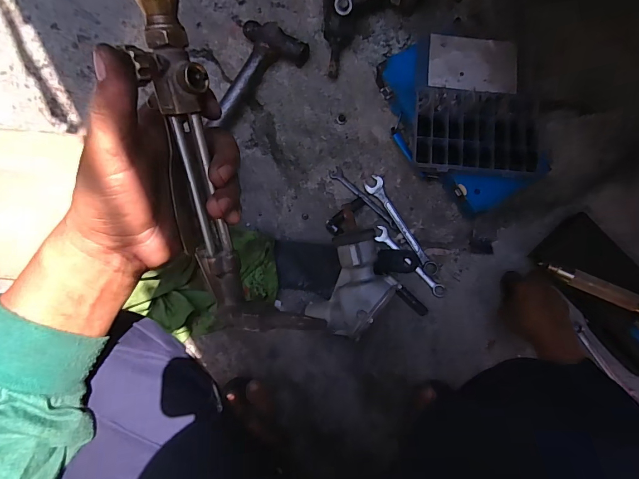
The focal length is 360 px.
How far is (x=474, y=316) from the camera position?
0.619m

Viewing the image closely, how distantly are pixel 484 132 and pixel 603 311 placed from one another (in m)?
0.368

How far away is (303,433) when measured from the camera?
0.609 meters

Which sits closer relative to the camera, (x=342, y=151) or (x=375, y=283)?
(x=375, y=283)

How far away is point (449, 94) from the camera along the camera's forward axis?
0.577 m

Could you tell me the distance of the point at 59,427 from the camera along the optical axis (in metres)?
0.247

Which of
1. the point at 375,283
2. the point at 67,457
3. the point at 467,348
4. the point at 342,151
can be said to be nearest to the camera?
the point at 67,457

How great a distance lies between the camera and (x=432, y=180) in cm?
62.3

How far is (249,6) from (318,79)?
0.200m

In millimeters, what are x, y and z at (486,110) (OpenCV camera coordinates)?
(272, -209, 564)

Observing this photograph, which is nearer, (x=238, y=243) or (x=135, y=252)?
(x=135, y=252)

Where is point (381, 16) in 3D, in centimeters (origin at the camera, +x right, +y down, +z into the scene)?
(12.3, -43.3, 69.8)

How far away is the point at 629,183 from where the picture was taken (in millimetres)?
669

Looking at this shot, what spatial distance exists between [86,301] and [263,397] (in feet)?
1.426

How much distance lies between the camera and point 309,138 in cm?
67.1

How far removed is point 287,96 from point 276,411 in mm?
554

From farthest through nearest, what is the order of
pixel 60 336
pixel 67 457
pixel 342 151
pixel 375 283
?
pixel 342 151
pixel 375 283
pixel 67 457
pixel 60 336

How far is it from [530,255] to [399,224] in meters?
0.249

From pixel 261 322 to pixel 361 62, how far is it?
1.860ft

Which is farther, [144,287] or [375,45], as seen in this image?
[375,45]

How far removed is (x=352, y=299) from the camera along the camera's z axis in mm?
516

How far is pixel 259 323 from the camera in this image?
0.304m

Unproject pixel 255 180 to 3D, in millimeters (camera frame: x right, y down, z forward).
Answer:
(-114, -109, 689)
